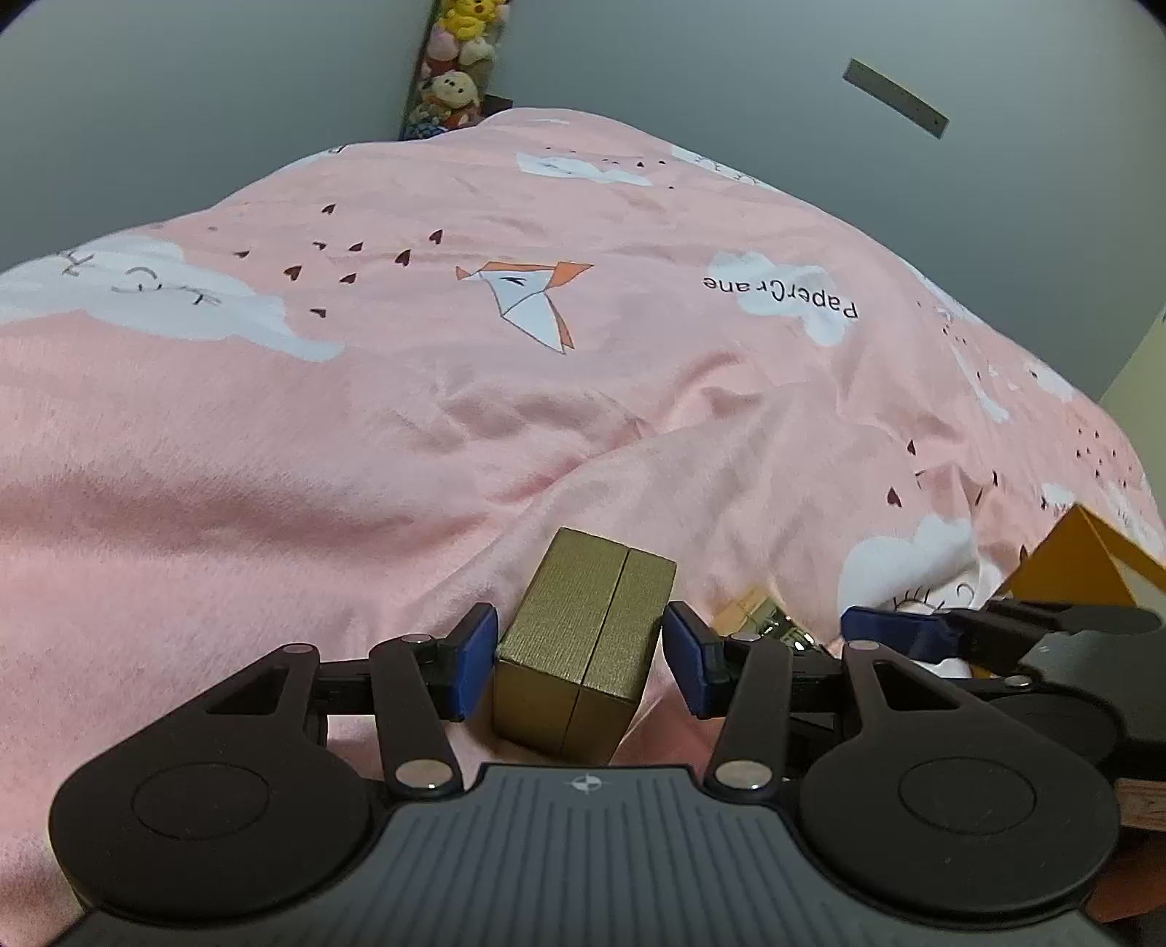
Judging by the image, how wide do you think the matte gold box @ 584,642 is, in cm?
About 4 centimeters

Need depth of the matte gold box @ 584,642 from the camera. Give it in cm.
About 14 centimeters

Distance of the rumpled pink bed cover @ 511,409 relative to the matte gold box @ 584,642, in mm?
About 147 millimeters

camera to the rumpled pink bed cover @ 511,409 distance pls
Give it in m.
About 0.26 meters

